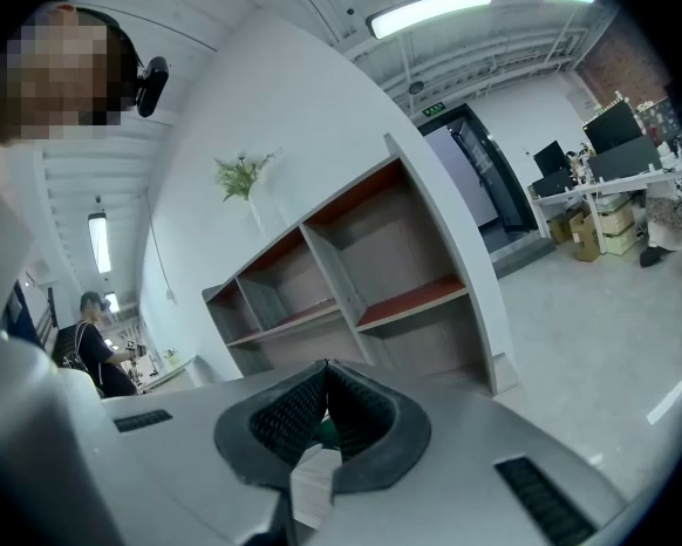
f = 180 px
Estimate the distance from the camera to the spot at pixel <401, 206>.
1) 687mm 2) 1920mm 3) 411mm 4) 1149mm
Answer:
3) 411mm
Camera distance of the shelf located at <342, 271>?
1) 451mm 2) 941mm
Answer:
1) 451mm
distance camera the spot at pixel <338, 173>
1) 1572mm 2) 453mm 3) 686mm 4) 1038mm
Answer:
2) 453mm
Where along the depth axis is the spot at pixel <280, 343>, counting from the camera?
1) 403mm 2) 147mm 3) 667mm 4) 244mm
Answer:
3) 667mm
